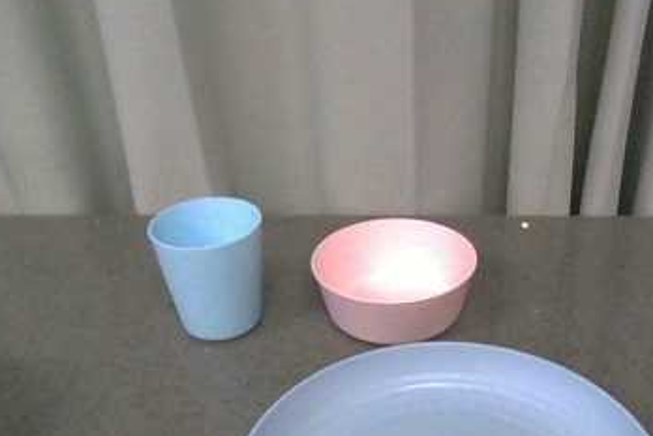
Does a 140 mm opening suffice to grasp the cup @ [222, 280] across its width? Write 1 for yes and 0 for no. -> 1
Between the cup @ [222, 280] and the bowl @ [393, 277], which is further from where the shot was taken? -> bowl
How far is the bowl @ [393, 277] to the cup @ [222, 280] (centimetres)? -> 14.2
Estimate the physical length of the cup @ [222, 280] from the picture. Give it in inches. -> 4.0
